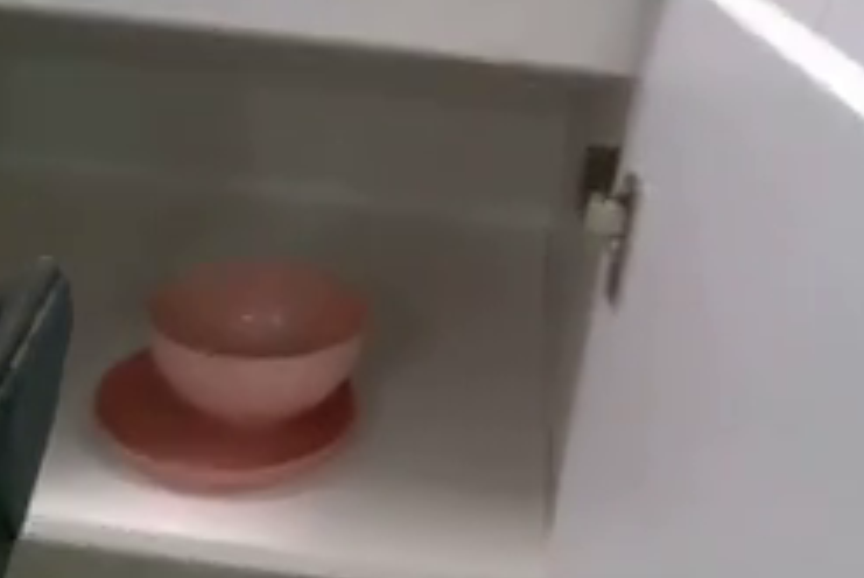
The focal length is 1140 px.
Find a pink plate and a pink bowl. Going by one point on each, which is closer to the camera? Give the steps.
Pink plate: at (201, 453), depth ≈ 65.8 cm
Pink bowl: at (253, 306), depth ≈ 77.0 cm
Depths: 65.8 < 77.0
Answer: pink plate
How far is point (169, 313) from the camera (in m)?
0.722
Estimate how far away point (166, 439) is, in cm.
66.8
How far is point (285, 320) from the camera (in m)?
0.764
